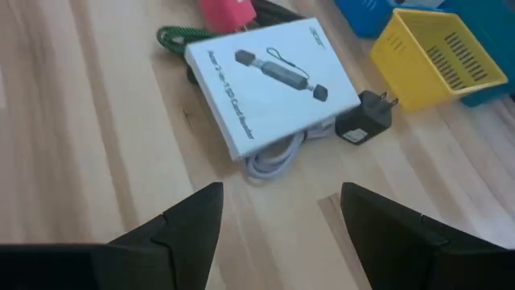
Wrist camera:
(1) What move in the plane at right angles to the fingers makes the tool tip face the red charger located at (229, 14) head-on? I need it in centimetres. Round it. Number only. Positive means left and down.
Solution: [3, -8]
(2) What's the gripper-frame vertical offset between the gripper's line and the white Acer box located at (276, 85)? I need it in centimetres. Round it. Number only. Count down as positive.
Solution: -3
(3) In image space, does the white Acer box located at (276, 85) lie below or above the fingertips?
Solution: above
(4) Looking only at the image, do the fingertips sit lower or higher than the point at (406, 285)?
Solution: higher
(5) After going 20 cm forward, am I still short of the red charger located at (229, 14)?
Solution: no
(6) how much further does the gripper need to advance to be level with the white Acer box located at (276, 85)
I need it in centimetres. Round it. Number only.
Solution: 10
